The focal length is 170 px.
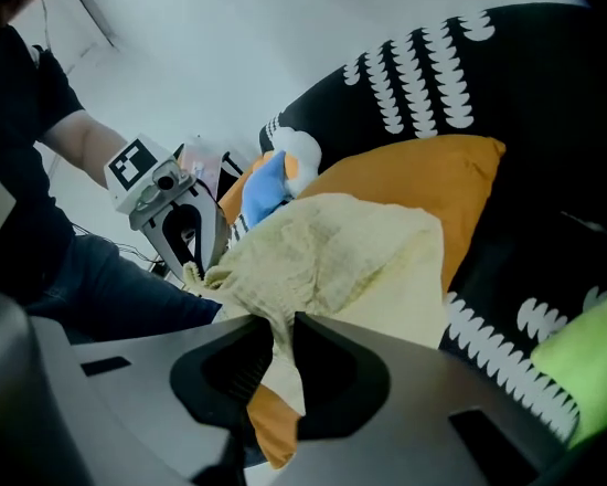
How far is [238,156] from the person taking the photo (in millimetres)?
1475

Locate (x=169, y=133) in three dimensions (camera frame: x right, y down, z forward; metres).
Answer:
(-1.363, -1.130, 1.205)

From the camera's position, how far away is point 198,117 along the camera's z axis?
47.14 inches

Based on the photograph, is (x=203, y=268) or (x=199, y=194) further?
(x=199, y=194)

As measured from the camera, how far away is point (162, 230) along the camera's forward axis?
0.153 meters

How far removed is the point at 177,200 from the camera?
16.2 centimetres

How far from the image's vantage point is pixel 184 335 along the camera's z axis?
5.9 centimetres

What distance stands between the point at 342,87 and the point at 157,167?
0.418m

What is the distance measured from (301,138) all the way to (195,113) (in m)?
1.504

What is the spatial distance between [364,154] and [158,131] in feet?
6.702

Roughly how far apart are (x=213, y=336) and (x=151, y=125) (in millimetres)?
2197

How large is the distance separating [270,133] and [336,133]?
1.570 feet

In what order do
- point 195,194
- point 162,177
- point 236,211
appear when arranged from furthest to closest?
point 236,211, point 195,194, point 162,177

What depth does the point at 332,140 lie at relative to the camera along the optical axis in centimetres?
45.6

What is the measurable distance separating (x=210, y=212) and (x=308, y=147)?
472 millimetres

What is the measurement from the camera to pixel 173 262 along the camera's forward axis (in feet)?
0.487

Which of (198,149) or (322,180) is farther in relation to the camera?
(198,149)

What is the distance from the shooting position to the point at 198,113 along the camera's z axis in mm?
1166

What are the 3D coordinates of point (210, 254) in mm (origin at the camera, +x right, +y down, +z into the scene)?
(-95, 13, 156)

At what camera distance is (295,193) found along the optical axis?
0.611 metres

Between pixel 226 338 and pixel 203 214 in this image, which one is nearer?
pixel 226 338

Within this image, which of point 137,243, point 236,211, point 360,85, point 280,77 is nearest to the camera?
point 360,85

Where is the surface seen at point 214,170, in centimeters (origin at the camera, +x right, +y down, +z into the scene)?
(-76.8, -63.0, 126.2)
